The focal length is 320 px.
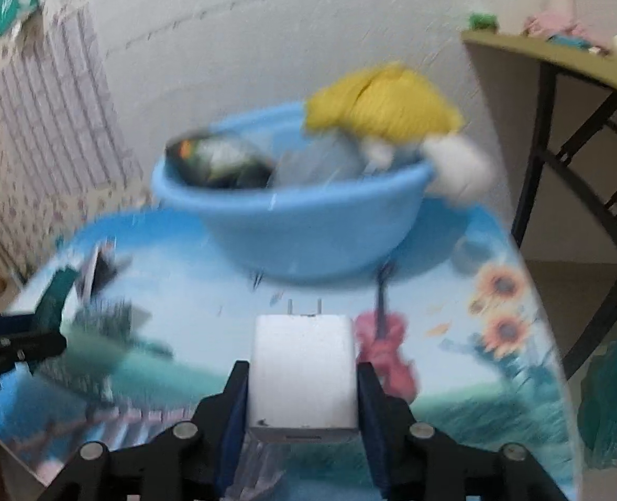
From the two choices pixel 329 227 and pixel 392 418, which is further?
pixel 329 227

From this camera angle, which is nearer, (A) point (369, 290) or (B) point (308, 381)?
(B) point (308, 381)

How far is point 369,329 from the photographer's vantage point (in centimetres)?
20.6

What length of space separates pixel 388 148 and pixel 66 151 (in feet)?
3.68

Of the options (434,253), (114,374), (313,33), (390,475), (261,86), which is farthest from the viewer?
(261,86)

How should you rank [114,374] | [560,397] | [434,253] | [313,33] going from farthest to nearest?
[313,33]
[434,253]
[114,374]
[560,397]

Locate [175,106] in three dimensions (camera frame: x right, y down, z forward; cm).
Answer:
(-34.0, -38.5, 72.8)

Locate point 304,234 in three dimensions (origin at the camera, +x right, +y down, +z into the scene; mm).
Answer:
(-2, -10, 197)

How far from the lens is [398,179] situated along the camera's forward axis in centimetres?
16.4

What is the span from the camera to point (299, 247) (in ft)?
0.68

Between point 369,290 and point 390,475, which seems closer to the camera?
point 390,475

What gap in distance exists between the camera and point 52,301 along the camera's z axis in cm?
16.9

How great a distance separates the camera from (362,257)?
22.7 cm

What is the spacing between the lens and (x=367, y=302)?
0.23 m

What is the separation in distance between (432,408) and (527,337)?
8.9 cm

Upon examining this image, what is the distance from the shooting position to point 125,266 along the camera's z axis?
310mm

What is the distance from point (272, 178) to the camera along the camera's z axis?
8.94 inches

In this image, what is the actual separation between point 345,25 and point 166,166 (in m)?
0.56

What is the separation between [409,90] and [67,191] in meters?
1.22

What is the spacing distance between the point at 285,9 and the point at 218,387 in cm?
72.3

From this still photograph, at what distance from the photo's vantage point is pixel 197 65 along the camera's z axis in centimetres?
65.7

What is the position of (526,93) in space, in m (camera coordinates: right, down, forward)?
(0.519, -0.395, 0.575)

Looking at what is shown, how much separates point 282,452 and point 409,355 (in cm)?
9.6
